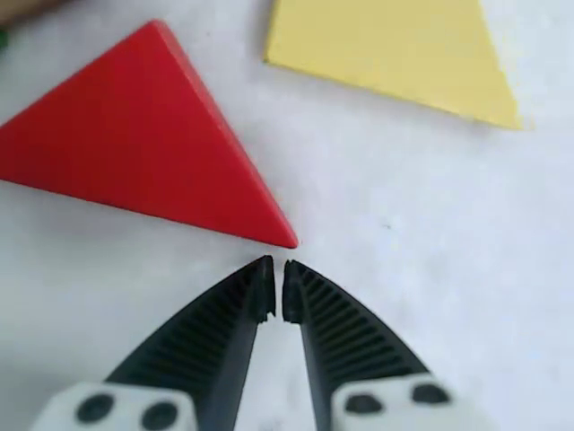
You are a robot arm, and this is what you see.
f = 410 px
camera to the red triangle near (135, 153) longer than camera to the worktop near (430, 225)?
No.
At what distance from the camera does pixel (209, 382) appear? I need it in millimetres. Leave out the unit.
83
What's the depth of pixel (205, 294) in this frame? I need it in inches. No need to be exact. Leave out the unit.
4
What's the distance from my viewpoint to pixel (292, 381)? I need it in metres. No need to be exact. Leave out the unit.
0.15
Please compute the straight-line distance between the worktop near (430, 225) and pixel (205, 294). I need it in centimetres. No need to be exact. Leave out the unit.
7
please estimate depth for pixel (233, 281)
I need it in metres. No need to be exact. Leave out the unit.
0.11
